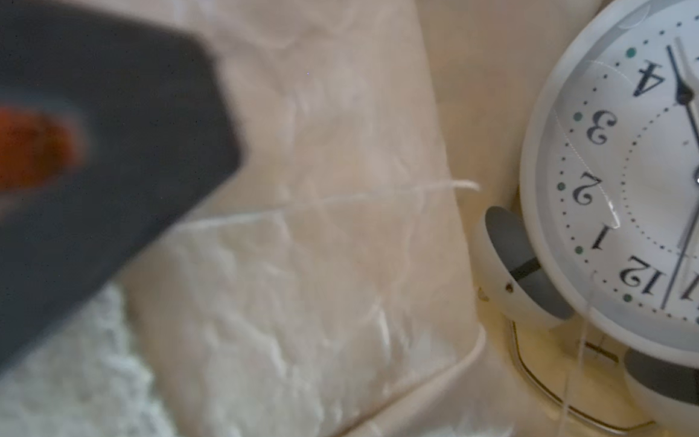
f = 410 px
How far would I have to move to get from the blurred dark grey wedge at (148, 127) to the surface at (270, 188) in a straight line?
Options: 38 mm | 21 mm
21 mm
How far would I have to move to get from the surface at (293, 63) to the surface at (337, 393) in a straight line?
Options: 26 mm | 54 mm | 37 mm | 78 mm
54 mm
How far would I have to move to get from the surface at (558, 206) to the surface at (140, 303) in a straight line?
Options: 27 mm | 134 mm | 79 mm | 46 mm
134 mm
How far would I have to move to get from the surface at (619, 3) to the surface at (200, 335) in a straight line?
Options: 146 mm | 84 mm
146 mm
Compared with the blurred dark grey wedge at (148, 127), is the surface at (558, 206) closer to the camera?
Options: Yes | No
No
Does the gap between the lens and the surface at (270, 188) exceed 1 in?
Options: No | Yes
Yes
